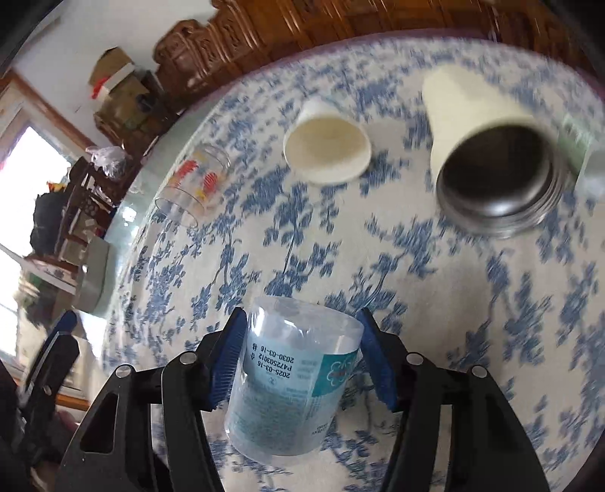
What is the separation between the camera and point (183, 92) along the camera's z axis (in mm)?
1273

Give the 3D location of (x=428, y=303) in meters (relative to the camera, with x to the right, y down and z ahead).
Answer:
(0.081, 0.031, 0.130)

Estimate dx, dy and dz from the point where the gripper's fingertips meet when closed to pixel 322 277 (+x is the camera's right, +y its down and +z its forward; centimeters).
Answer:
(1.5, -2.0, 4.3)

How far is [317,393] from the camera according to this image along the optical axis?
0.284 ft

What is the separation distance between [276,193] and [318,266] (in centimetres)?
10.2

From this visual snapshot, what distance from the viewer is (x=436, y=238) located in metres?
0.144

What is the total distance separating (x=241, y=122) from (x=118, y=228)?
1.532ft

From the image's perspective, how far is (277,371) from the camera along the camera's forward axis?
0.088 meters

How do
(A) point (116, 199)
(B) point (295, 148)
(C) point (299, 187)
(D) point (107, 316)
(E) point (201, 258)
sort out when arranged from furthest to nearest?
(A) point (116, 199) > (D) point (107, 316) > (E) point (201, 258) > (C) point (299, 187) > (B) point (295, 148)

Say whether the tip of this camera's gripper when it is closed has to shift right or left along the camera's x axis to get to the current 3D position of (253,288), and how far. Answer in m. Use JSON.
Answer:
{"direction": "left", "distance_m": 0.042}

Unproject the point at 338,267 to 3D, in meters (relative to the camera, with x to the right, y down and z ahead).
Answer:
(0.028, 0.009, 0.170)

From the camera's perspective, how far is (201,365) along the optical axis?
0.239 feet

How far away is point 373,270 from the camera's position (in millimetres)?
157

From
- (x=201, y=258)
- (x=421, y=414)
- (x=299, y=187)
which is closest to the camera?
(x=421, y=414)

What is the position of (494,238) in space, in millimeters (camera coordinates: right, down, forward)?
(137, -12, 122)

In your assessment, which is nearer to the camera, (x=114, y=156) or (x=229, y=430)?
(x=229, y=430)

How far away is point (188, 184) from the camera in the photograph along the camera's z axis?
244 mm

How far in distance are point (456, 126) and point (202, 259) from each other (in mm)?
257

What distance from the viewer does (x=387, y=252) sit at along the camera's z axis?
15.8 centimetres

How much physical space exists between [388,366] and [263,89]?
0.557 meters

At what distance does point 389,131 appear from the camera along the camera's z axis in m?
0.207

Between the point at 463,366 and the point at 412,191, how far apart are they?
0.442 feet

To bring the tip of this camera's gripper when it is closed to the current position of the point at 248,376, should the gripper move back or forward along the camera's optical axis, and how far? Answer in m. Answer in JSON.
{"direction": "back", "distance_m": 0.036}

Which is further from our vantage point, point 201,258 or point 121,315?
point 121,315

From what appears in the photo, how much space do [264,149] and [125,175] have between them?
1654 millimetres

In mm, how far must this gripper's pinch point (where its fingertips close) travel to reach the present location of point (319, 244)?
74

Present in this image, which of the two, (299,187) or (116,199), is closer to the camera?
(299,187)
